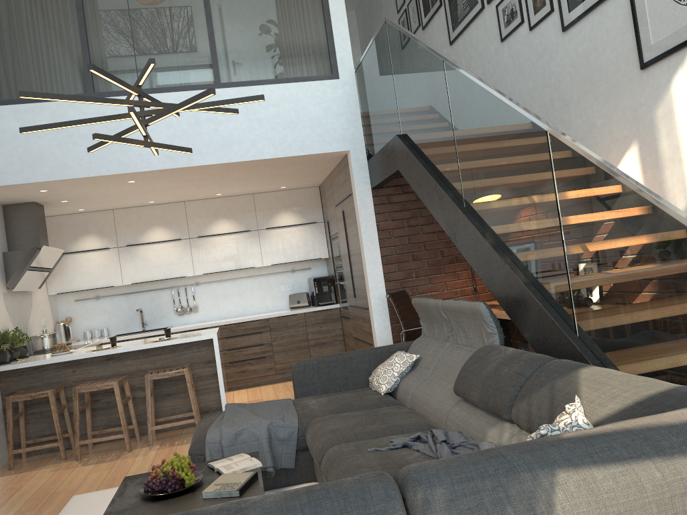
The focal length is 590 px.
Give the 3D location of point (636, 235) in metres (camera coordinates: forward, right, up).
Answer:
(2.18, 1.07, 0.08)

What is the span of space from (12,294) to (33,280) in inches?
11.1

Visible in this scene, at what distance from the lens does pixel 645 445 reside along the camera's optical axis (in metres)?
1.45

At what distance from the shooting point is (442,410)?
317 cm

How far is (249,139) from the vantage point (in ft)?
18.3

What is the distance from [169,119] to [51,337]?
2.68 metres

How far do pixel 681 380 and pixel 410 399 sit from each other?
1.86 meters

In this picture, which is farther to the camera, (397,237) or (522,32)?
(397,237)

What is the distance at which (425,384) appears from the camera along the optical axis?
3650mm

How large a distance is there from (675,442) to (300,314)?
610cm

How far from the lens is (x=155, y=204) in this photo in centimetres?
740

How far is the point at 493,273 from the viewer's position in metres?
3.32

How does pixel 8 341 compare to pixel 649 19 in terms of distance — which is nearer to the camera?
pixel 649 19

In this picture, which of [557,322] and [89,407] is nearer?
[557,322]

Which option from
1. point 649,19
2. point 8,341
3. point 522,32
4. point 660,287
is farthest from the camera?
point 8,341

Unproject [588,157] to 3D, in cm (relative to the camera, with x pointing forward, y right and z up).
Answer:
(239, 98, 40)

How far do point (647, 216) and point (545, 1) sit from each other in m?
3.07

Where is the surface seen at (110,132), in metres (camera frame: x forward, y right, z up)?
(5.35, -2.10, 1.13)

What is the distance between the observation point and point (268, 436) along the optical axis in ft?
11.5

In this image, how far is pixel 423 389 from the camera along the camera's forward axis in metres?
3.61

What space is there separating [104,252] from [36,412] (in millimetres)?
2421

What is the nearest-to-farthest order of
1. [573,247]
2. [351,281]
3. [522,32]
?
1. [573,247]
2. [522,32]
3. [351,281]

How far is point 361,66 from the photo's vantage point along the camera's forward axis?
567cm
